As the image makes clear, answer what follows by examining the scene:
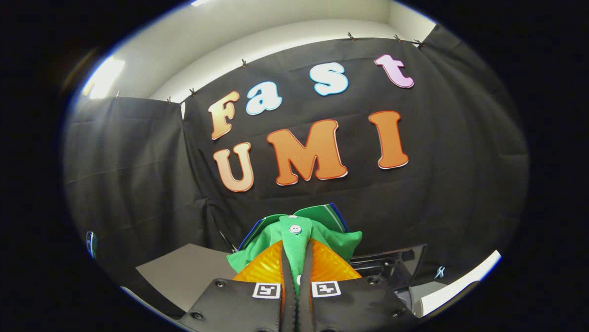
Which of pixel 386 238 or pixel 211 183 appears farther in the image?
pixel 211 183

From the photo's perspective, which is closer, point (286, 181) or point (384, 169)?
point (384, 169)

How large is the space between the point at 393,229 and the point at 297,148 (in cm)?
72.8

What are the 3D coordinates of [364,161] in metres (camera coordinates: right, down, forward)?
(0.343, -0.028, 0.736)

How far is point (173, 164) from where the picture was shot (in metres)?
0.956

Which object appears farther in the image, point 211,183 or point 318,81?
point 211,183

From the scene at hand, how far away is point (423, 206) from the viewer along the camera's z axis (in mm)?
634

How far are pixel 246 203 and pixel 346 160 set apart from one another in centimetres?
69.8

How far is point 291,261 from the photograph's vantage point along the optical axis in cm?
9.5

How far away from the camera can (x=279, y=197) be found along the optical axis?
2.953ft

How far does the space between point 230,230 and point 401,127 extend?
1.420m

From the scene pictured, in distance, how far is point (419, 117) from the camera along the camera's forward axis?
2.086 feet

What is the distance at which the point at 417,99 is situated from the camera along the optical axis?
632mm

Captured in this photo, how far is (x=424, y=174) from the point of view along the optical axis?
0.637 metres

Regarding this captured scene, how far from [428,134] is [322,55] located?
84.0 centimetres

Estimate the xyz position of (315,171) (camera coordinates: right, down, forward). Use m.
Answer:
(0.104, 0.034, 0.809)

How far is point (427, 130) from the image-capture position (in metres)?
0.623

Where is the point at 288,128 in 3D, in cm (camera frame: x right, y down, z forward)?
(-3.2, -23.4, 85.7)

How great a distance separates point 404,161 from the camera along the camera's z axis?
0.674 m

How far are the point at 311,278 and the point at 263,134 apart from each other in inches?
35.63

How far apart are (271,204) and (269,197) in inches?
1.97
